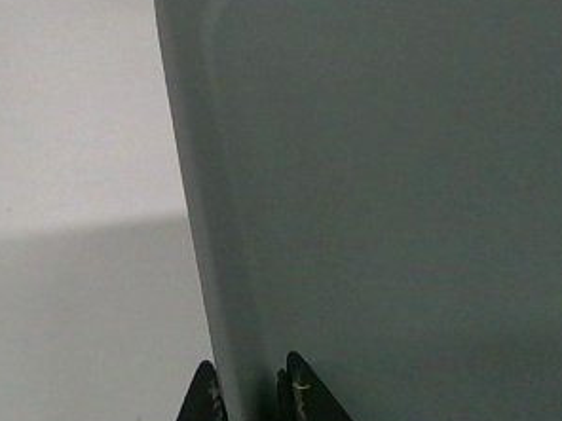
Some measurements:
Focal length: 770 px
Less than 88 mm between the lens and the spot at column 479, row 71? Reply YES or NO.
NO.
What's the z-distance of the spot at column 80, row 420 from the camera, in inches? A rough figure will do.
10 in.
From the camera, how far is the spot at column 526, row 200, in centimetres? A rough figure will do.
13 cm.
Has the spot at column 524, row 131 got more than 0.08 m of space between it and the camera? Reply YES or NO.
YES.
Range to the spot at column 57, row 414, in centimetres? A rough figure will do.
27 cm.
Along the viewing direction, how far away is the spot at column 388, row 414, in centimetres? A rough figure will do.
11 cm.
